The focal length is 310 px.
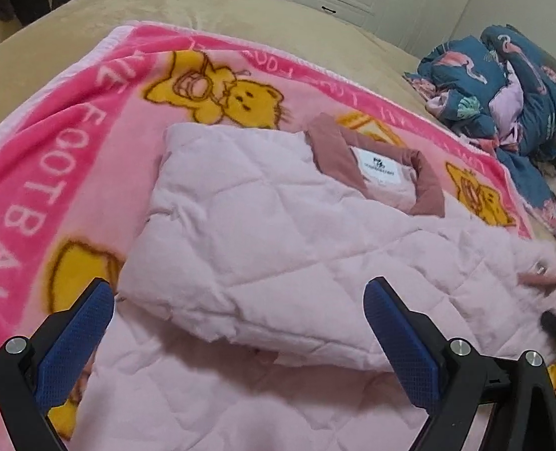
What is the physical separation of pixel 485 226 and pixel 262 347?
1.401ft

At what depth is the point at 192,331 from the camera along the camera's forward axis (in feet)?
0.590

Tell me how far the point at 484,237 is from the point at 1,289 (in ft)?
1.767

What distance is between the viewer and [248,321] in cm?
18.5

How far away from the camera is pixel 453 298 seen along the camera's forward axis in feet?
0.813

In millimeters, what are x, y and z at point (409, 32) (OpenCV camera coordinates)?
(1228, -1642, 2144)

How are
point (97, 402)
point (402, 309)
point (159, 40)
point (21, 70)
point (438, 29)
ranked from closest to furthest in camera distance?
1. point (402, 309)
2. point (97, 402)
3. point (21, 70)
4. point (159, 40)
5. point (438, 29)

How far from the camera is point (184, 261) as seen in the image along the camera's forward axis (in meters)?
0.193

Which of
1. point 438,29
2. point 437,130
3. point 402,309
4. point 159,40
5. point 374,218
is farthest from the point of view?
point 438,29

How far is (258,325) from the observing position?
186 mm

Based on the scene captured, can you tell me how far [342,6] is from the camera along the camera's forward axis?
1.993 metres

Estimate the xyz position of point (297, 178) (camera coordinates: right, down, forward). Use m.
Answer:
(0.018, -0.041, 0.270)

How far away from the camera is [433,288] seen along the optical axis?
0.798ft

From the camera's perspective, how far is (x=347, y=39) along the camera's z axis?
1074mm

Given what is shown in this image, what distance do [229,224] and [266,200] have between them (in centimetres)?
4.0

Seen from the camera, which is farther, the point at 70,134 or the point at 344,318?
the point at 70,134

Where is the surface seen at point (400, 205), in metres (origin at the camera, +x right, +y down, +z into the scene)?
(0.166, -0.024, 0.391)

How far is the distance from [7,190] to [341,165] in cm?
36.7

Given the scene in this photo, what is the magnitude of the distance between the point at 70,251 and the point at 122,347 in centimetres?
10.1

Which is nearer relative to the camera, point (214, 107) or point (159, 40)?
point (214, 107)

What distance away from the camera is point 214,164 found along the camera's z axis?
0.802 ft

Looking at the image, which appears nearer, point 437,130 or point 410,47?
point 437,130

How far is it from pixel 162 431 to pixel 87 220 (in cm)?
18.8
